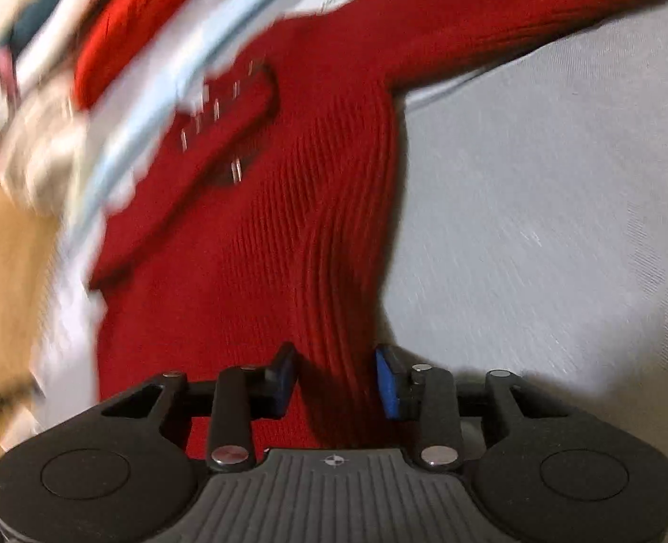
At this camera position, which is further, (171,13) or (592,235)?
(171,13)

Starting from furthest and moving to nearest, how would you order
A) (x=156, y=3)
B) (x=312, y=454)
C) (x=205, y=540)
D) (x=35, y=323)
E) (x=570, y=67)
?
(x=35, y=323)
(x=156, y=3)
(x=570, y=67)
(x=312, y=454)
(x=205, y=540)

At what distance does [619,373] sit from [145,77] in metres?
0.93

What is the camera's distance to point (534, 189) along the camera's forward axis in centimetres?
15.0

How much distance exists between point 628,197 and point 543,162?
4.8 cm

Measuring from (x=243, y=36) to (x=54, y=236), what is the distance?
1189 mm

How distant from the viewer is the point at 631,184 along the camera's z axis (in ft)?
0.38

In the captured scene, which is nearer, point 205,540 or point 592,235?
point 205,540

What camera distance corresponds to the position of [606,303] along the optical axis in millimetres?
116

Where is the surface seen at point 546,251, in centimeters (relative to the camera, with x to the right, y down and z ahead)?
(9.6, -0.9, 13.9)

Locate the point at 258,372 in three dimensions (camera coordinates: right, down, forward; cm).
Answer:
(-2.3, 3.0, 10.3)

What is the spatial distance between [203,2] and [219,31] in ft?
0.39

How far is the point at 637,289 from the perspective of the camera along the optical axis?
108 mm

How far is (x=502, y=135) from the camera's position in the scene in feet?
0.55

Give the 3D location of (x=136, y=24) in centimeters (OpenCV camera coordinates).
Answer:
(-42.3, -52.6, 53.3)

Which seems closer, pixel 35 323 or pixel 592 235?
pixel 592 235

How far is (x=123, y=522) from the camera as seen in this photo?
36mm

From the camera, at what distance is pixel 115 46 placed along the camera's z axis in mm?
562

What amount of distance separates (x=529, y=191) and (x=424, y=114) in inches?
3.36

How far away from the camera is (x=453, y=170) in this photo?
0.18 metres

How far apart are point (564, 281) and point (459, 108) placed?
11.8 cm

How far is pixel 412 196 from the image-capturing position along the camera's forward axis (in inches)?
7.50

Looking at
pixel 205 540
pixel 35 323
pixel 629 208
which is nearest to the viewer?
pixel 205 540
